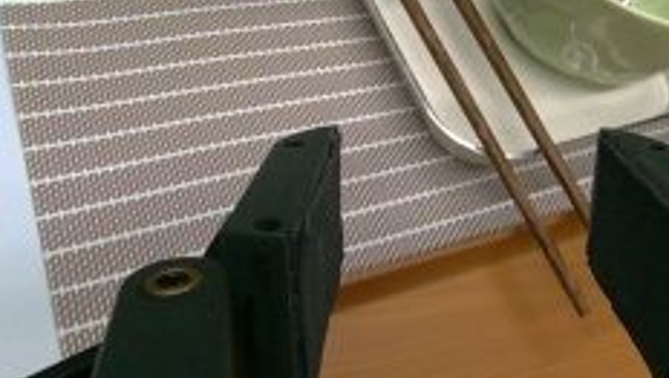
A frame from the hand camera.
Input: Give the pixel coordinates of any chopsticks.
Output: 488,44
